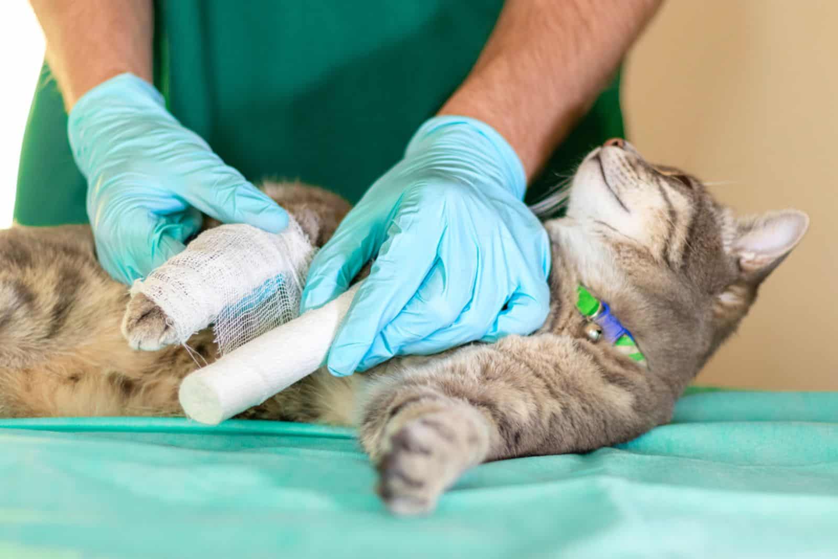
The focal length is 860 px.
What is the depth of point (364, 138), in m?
0.558
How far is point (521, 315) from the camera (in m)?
0.411
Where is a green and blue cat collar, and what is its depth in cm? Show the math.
Position in the image: (607, 325)
Endpoints: (576, 287), (643, 364)
Size in pixels = √((643 − 576)² + (364 − 287)²) = 102 px
True size ≈ 5.2 cm
Distance = focal length × true size / size in pixels = 860 × 5.2 / 102 = 43.8 cm
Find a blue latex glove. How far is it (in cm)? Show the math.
Position in the image: (438, 252)
Endpoints: (337, 372), (515, 156)
Size in pixels = √((515 − 337)² + (372 − 156)²) = 280 px
True size ≈ 13.0 cm
Distance = focal length × true size / size in pixels = 860 × 13.0 / 280 = 39.9 cm
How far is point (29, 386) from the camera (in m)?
0.412
